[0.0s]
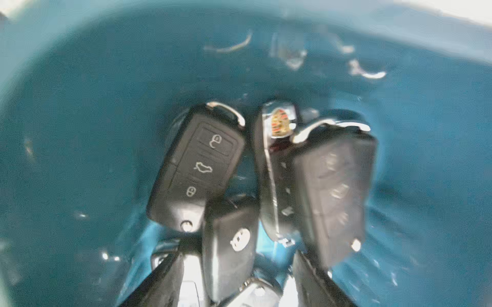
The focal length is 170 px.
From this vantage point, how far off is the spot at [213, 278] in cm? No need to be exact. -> The depth is 9 cm.
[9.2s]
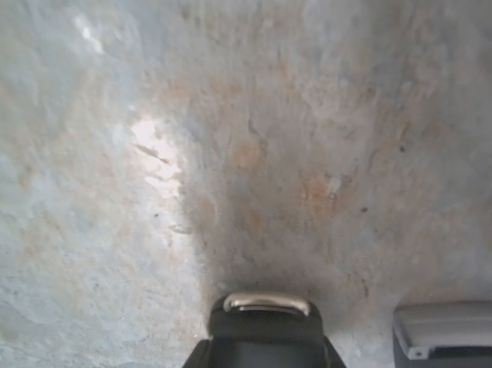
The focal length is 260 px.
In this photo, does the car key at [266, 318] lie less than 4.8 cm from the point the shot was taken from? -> no
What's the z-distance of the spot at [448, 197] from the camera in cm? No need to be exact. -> Estimated at 6 cm.
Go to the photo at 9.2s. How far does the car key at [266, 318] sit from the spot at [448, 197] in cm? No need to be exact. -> That's roughly 6 cm.
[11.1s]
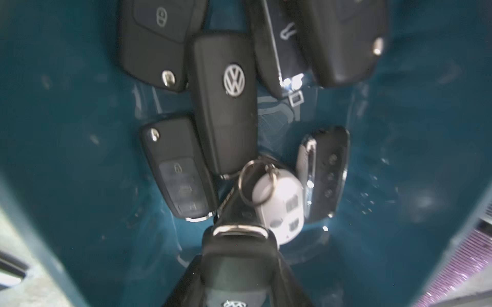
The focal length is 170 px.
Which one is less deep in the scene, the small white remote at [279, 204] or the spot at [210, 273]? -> the spot at [210, 273]
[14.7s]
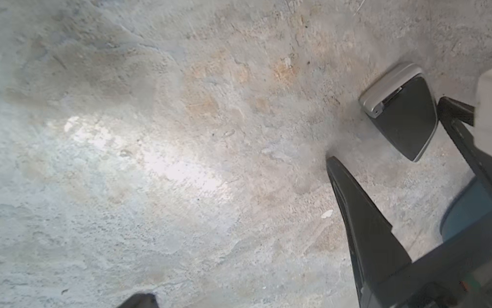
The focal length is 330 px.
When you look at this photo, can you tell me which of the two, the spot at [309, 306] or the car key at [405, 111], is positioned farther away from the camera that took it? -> The spot at [309, 306] is the more distant one.
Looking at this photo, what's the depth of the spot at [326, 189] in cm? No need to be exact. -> Maybe 21 cm.
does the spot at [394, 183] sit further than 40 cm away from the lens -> no
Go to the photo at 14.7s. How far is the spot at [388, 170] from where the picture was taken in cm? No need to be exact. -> Close to 22 cm.
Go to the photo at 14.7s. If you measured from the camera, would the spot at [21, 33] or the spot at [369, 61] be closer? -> The spot at [21, 33] is closer.
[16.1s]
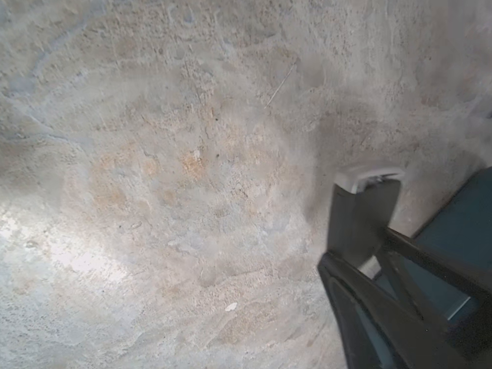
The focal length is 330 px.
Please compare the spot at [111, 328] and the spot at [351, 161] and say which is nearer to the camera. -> The spot at [111, 328] is the nearer one.
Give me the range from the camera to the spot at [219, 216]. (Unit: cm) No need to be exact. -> The camera is 18 cm from the spot at [219, 216].
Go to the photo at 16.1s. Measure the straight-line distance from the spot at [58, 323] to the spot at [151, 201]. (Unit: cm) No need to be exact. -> Roughly 7 cm in a straight line.
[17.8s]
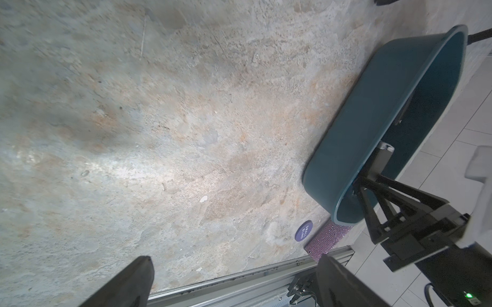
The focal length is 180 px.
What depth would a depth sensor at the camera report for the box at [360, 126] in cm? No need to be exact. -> Somewhere near 22 cm.
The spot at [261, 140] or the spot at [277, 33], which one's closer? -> The spot at [277, 33], by the look of it.
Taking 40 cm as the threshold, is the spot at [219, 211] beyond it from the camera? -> no
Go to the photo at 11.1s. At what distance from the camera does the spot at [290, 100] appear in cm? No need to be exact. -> It's roughly 10 cm from the lens.
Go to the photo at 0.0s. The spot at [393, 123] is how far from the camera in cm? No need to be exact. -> About 8 cm.
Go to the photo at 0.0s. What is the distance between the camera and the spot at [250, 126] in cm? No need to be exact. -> About 9 cm from the camera.
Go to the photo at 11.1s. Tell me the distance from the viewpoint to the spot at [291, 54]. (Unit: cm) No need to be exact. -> I'd estimate 8 cm.
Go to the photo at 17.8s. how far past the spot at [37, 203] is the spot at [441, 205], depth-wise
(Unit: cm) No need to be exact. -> Approximately 12 cm.
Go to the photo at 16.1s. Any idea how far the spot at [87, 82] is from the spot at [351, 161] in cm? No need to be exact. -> Somewhere around 17 cm.
